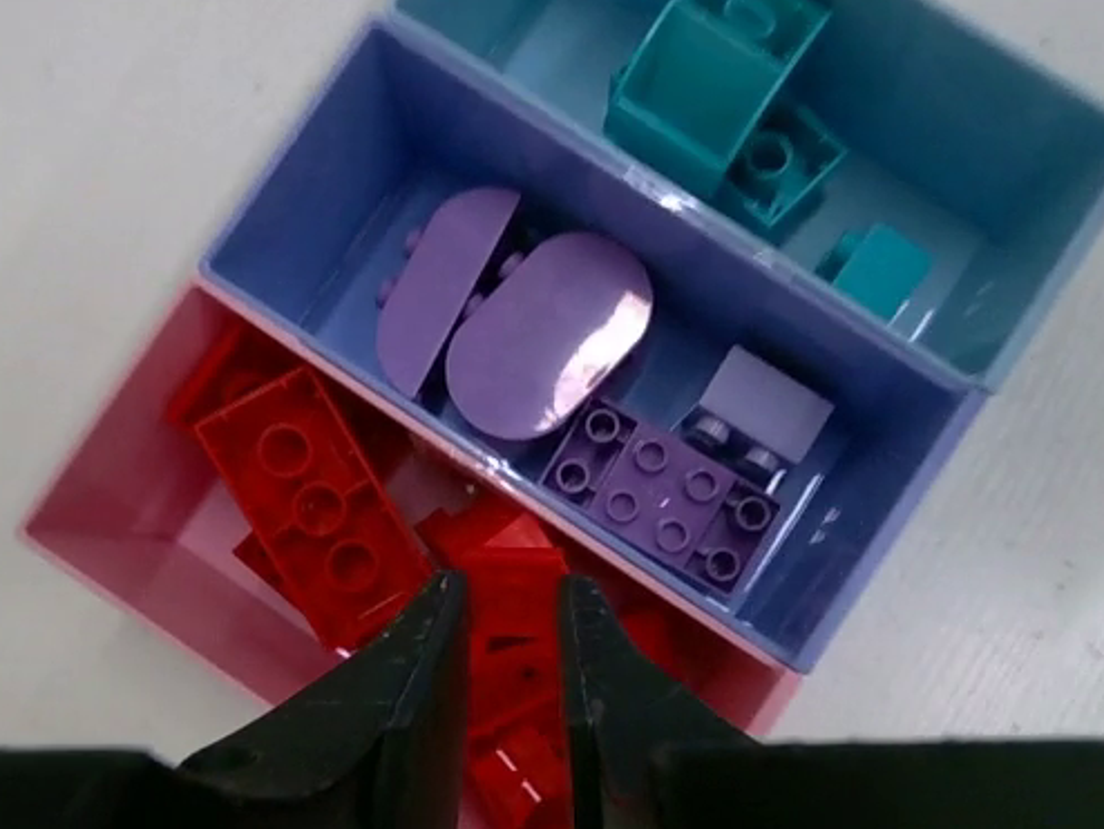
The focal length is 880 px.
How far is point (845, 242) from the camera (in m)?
0.239
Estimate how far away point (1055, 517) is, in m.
0.264
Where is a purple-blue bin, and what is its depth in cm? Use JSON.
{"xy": [412, 126], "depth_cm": 24.6}
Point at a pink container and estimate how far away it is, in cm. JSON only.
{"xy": [139, 517], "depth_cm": 24.3}
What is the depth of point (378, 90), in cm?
22.3
